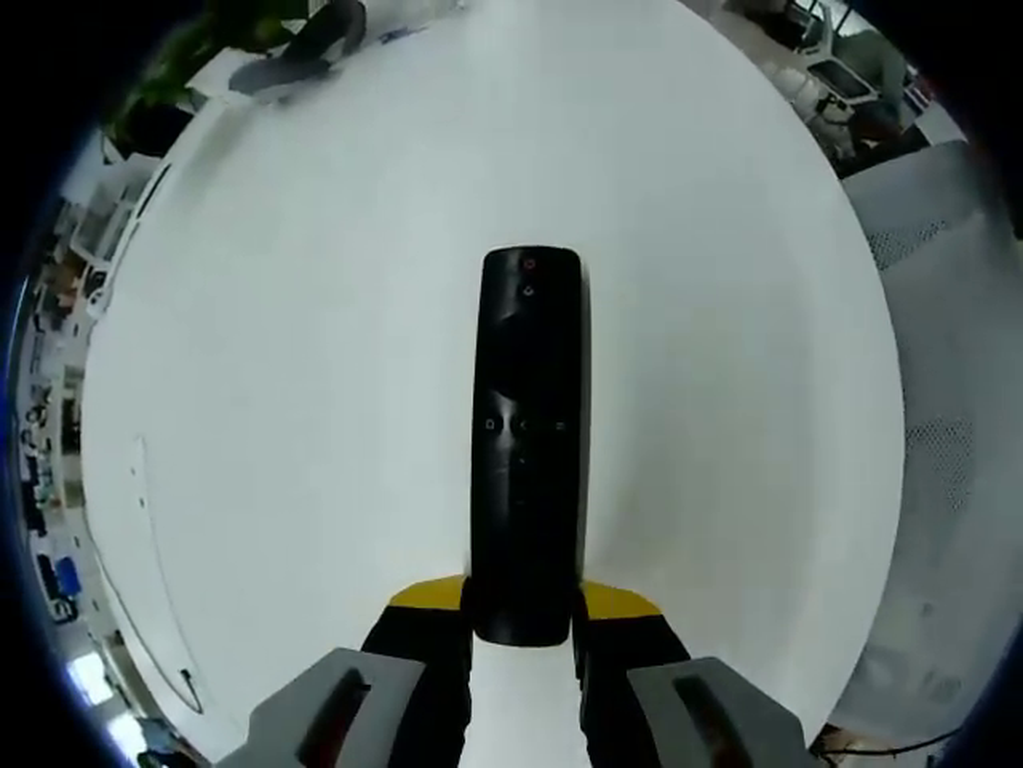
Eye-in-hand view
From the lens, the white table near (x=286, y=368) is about 135 mm away.
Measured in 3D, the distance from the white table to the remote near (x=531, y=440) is 127 mm.
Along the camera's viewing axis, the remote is 105 mm out.
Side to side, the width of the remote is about 37 mm.
